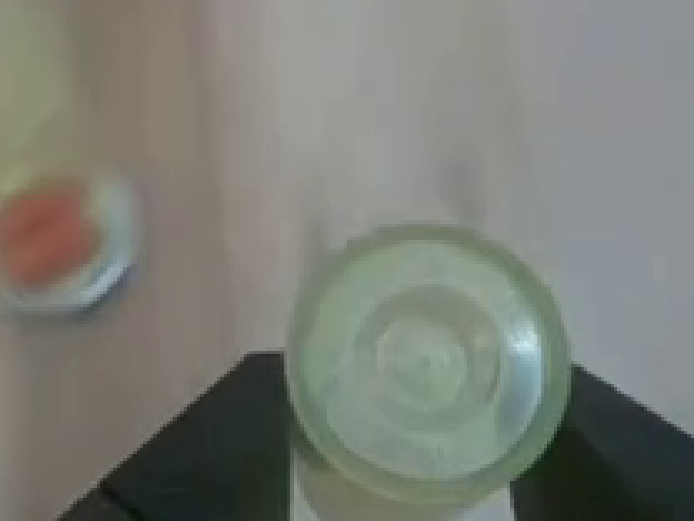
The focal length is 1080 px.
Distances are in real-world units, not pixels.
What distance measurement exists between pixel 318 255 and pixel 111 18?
0.187 ft

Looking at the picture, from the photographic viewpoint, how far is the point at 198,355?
0.572 ft

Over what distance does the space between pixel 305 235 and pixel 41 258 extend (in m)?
0.043

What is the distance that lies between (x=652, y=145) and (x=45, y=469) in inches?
4.53

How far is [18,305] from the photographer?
0.564 ft

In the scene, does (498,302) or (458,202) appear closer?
(498,302)

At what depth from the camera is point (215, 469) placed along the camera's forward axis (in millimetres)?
78

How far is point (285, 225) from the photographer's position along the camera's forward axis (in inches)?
7.15

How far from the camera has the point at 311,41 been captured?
0.192m

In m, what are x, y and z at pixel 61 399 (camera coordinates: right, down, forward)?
(-0.045, 0.022, 0.170)

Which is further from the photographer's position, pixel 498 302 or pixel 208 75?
pixel 208 75

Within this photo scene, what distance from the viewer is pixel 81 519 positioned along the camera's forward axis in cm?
7.0

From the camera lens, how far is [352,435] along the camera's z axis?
8.6cm

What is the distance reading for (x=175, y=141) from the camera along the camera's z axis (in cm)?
18.4

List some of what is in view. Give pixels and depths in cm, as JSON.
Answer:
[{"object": "pale yellow pill bottle", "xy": [418, 375], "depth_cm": 8.7}]

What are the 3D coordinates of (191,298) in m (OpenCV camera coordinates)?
(-0.026, 0.006, 0.177)

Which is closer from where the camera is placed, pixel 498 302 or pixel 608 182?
pixel 498 302
